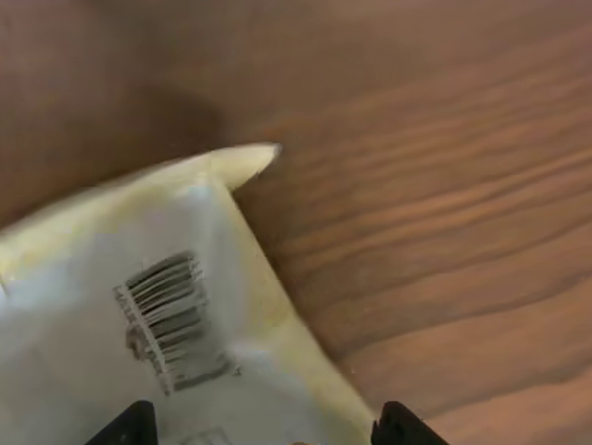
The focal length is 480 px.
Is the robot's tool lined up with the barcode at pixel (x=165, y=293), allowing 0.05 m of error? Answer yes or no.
yes

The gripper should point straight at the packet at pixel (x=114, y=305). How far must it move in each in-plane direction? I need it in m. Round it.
Slide 0.04 m to the left and 0.01 m up.

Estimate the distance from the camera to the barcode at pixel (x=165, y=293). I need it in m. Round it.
Looks like 0.13 m.

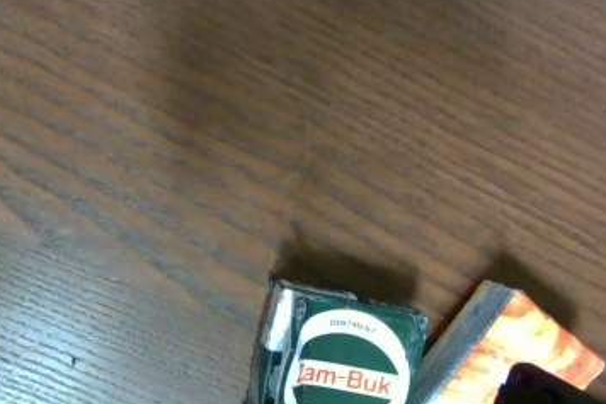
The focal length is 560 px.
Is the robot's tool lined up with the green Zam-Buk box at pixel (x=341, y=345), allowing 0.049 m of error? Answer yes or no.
no

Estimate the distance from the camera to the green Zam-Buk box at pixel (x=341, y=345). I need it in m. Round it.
Looks like 0.21 m.

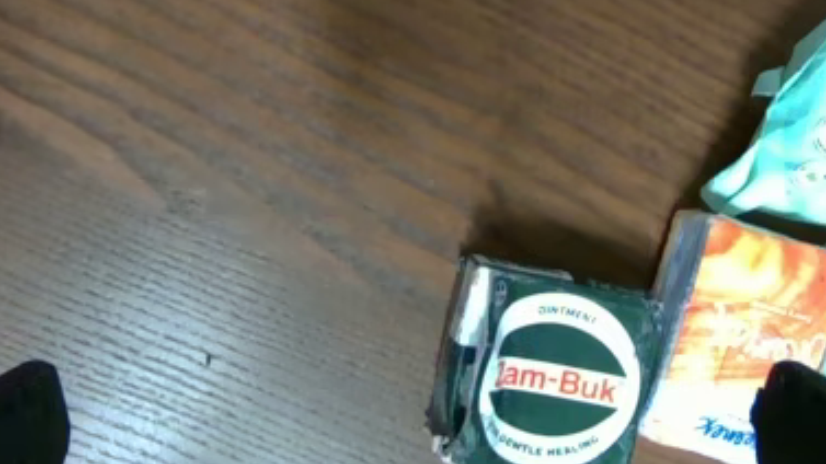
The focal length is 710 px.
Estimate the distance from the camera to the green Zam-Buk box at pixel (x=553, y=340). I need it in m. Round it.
Looks like 0.21 m.

